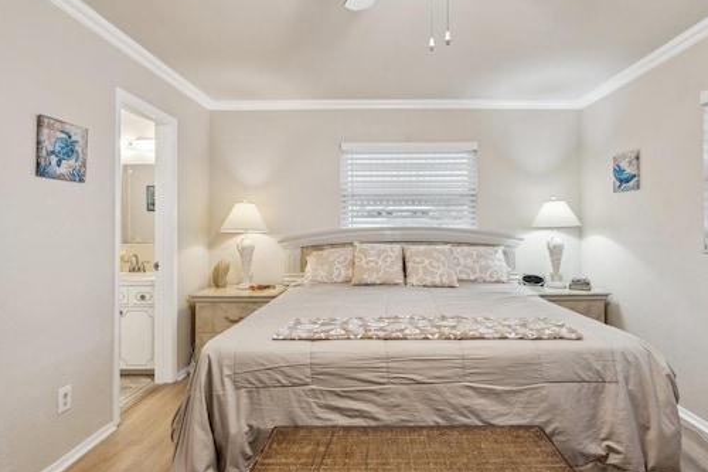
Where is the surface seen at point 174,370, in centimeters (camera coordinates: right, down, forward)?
(-143, 109, 333)

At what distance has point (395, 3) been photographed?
2.14 meters

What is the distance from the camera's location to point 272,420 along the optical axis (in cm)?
156

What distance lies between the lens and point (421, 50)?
8.79ft

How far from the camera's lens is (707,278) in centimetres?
227

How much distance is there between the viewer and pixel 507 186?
12.4 ft

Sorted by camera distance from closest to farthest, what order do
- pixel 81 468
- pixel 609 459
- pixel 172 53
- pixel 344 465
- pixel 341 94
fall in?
1. pixel 344 465
2. pixel 609 459
3. pixel 81 468
4. pixel 172 53
5. pixel 341 94

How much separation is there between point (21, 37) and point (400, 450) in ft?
7.94

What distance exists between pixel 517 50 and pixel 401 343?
2.19 meters

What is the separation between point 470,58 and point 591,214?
6.22 feet

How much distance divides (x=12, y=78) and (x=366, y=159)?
2589 mm

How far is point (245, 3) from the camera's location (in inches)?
86.1

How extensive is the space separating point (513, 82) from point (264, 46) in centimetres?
200

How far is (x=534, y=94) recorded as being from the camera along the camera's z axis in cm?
350

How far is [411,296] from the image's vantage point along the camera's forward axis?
2654 millimetres

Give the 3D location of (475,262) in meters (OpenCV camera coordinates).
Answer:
(1.03, 0.23, 3.33)

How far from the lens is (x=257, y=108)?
12.8 ft

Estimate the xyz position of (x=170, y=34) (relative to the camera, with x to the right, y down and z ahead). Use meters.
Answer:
(-1.14, -1.27, 2.59)

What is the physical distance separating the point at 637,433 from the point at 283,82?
10.6 feet

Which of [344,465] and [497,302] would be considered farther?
[497,302]

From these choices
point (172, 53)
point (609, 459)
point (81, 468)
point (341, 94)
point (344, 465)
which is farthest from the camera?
point (341, 94)

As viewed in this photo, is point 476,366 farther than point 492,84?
No

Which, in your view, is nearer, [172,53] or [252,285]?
[172,53]
